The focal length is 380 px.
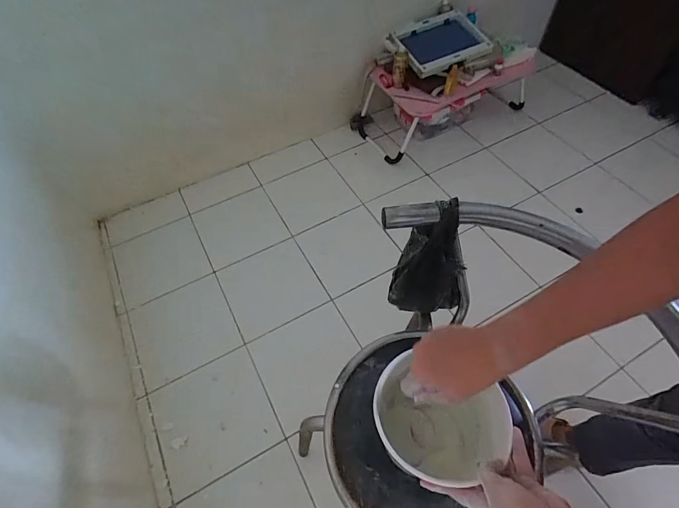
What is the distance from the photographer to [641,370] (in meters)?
0.94

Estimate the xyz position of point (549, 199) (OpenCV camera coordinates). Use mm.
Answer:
(842, -220, 1513)

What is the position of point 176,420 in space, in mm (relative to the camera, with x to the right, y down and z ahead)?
(-464, 475, 1070)

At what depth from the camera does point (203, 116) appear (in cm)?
149.7

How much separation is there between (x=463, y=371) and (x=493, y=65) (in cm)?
153.3

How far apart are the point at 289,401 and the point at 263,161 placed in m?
1.06

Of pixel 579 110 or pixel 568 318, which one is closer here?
pixel 568 318

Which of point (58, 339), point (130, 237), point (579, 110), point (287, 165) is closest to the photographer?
point (58, 339)

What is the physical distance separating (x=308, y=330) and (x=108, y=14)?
1050 millimetres

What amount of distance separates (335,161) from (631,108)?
1572 mm

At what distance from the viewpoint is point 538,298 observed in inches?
15.17

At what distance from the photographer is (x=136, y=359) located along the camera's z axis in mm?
1211

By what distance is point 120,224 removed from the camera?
153.7cm

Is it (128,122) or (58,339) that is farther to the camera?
(128,122)

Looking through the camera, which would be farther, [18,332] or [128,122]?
[128,122]

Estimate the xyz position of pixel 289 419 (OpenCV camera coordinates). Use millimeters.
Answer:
(-141, 464, 1054)

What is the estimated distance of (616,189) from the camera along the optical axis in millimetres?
1482

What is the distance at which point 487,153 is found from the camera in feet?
5.55

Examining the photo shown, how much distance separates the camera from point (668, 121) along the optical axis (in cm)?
189.2

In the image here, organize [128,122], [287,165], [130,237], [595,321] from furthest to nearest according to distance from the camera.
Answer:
[287,165], [130,237], [128,122], [595,321]

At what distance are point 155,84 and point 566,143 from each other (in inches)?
70.41

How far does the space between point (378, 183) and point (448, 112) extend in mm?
452

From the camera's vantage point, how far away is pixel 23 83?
1.16 meters
